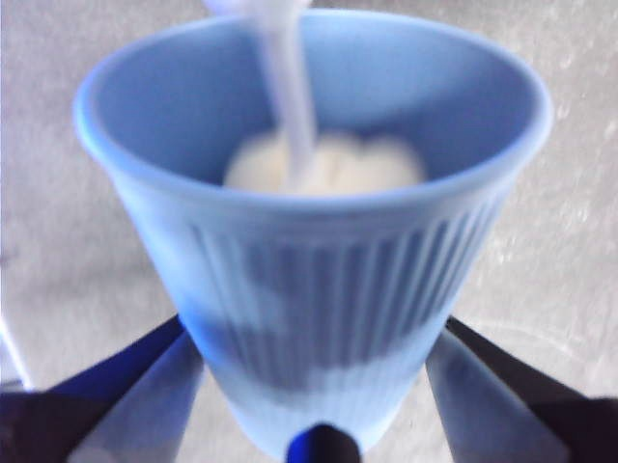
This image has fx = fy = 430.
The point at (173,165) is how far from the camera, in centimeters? 9.9
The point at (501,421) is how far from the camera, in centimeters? 8.6
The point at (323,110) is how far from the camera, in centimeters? 12.0
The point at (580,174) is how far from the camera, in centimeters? 36.6
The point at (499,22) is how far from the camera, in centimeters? 24.3
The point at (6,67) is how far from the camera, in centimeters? 13.6
